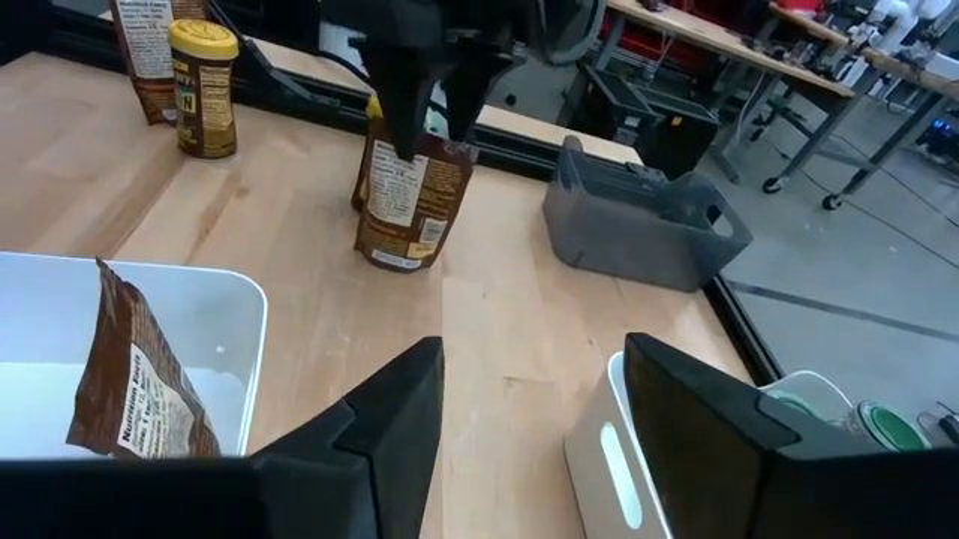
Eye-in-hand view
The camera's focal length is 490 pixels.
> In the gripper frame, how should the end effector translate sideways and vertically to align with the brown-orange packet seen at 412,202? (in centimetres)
6.6 cm to the left, 2.6 cm down
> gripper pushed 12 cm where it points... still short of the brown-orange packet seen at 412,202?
yes
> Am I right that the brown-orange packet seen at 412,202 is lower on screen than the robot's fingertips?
no
